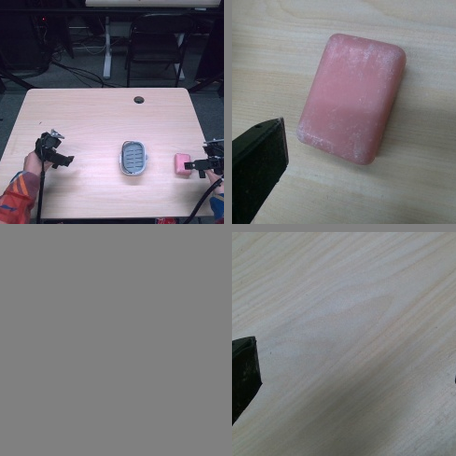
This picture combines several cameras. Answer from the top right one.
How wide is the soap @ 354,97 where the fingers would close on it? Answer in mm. 52 millimeters.
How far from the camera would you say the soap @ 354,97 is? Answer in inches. 4.8 inches.
